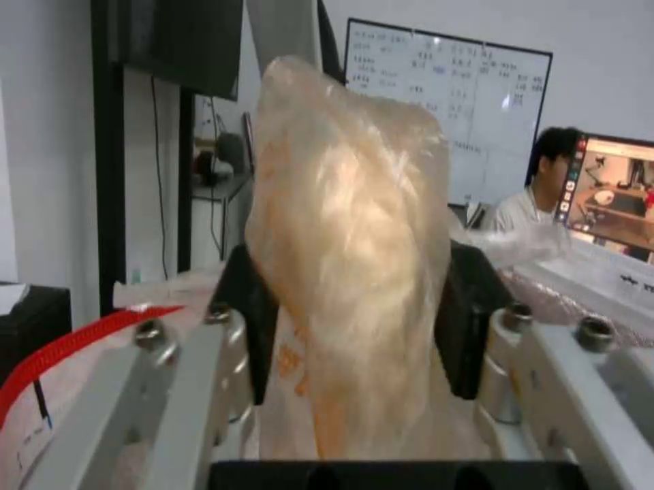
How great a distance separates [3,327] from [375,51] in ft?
7.853

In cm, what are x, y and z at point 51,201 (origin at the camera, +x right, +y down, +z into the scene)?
(-56.2, -6.3, 66.3)

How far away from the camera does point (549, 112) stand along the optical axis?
8.671ft

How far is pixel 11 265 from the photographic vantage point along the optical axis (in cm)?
59.5

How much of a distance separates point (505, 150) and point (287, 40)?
6.729ft

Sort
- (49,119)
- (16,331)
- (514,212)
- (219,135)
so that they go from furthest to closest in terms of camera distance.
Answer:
(219,135) → (514,212) → (49,119) → (16,331)

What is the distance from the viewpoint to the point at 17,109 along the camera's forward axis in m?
0.572

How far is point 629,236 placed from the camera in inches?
38.04

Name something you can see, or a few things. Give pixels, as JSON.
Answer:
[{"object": "bagged bun", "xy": [347, 252]}]

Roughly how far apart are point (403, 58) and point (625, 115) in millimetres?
1871

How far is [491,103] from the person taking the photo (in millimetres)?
2588

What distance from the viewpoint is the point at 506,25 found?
249.6 cm

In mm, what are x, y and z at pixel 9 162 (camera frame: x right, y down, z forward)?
(-552, -104, 566)

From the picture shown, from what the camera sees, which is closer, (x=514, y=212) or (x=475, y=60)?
(x=514, y=212)

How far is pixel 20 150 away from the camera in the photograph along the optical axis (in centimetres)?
58.4

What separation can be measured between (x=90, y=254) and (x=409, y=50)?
2.292 metres

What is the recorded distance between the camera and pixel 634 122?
2678 mm

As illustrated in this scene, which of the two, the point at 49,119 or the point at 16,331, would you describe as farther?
the point at 49,119
